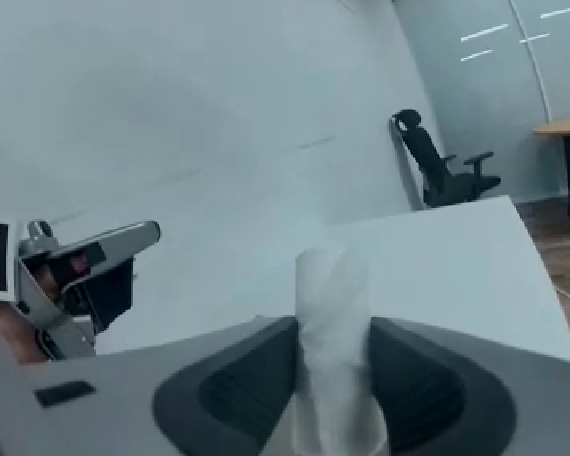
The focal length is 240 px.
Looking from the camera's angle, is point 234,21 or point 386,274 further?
point 234,21

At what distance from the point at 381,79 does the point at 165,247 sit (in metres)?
1.985

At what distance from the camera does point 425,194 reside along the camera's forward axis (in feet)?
5.385

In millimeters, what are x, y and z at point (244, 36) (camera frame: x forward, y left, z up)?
(655, 159, 612)

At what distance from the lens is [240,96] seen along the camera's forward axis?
0.632 m

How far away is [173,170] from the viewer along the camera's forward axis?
491mm

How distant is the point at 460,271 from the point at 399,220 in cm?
32.1

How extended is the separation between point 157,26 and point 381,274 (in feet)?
2.506

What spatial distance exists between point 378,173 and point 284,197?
0.791 m

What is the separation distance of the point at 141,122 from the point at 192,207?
0.204 metres

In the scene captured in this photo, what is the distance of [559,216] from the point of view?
3.642 feet

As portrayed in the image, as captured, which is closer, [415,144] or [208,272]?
[208,272]

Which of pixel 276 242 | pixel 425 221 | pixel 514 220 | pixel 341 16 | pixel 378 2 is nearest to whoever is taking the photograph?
pixel 514 220

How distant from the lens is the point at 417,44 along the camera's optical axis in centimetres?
157.1

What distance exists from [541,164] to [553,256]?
3.361 ft

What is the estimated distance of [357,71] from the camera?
128.8 centimetres

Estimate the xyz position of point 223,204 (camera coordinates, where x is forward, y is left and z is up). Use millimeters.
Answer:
(568, 145, 54)

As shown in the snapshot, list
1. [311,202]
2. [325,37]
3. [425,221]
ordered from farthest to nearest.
1. [325,37]
2. [311,202]
3. [425,221]

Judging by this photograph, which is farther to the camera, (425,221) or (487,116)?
(487,116)

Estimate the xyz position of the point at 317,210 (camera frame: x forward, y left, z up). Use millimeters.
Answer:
(818, -111, 59)

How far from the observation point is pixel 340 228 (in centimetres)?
76.7

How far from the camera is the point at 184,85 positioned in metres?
0.515

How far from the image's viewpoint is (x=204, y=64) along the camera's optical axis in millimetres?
553
